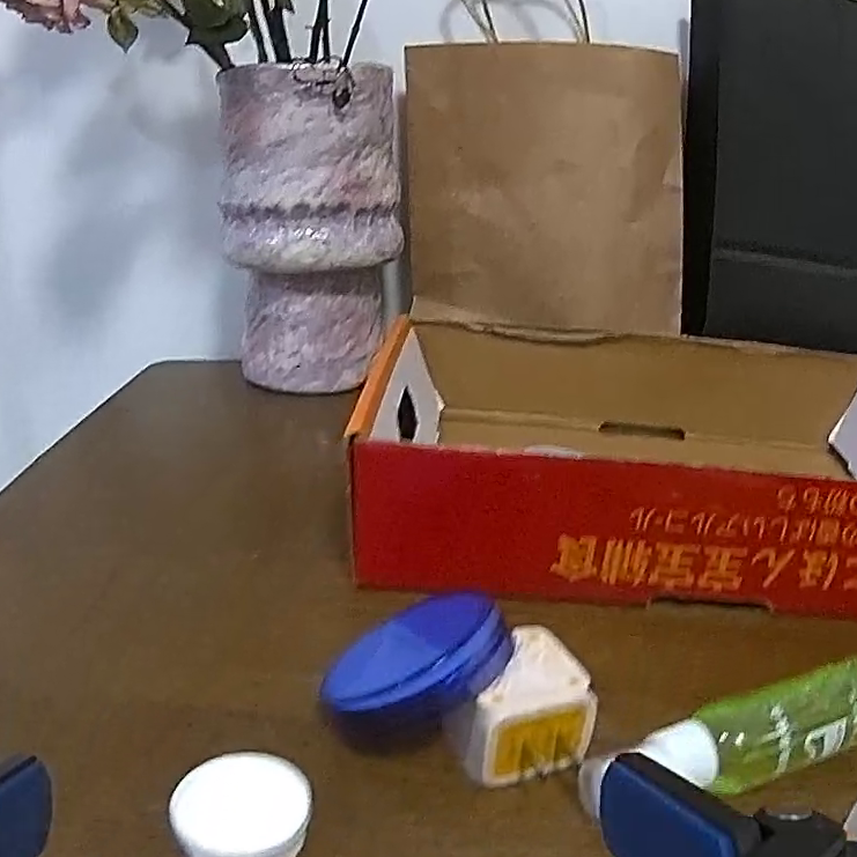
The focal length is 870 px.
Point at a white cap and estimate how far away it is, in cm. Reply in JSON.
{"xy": [239, 813], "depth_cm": 24.2}
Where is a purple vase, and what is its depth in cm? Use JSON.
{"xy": [310, 134], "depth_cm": 52.4}
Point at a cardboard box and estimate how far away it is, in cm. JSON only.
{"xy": [509, 463], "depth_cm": 33.9}
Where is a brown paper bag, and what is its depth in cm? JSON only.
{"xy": [541, 160], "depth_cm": 56.1}
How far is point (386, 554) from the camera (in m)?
0.372
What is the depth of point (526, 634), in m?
0.292
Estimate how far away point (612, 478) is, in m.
0.333
